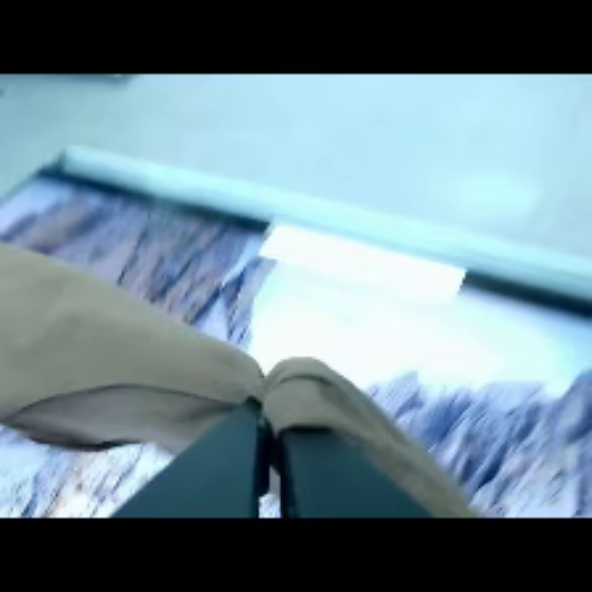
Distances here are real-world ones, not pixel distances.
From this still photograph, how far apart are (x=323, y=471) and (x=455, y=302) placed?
913 millimetres

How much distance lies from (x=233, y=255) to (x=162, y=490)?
1008 millimetres

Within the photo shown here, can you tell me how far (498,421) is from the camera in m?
0.805

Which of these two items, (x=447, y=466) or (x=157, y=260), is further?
(x=157, y=260)

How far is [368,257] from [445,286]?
5.69 inches

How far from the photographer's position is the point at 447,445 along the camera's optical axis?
78.5 cm

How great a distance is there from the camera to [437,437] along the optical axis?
796mm

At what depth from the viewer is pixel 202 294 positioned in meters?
1.031

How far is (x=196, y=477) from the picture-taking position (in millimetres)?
113

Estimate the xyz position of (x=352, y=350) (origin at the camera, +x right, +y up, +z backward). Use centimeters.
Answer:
(14.5, -3.2, -91.7)

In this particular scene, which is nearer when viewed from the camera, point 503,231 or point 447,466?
point 447,466

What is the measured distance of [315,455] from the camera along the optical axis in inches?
4.82

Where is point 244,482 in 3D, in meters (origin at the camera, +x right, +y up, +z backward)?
(-0.002, -0.029, -0.113)

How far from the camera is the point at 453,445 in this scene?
78.5cm

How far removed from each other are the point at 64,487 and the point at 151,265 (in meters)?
0.456

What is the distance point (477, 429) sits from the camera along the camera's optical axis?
2.623 ft

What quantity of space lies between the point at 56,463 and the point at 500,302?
0.708 metres

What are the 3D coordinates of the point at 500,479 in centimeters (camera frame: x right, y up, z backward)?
(29.9, -18.6, -74.7)

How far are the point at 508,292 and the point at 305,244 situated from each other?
0.357 metres

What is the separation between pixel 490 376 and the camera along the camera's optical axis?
86.0cm
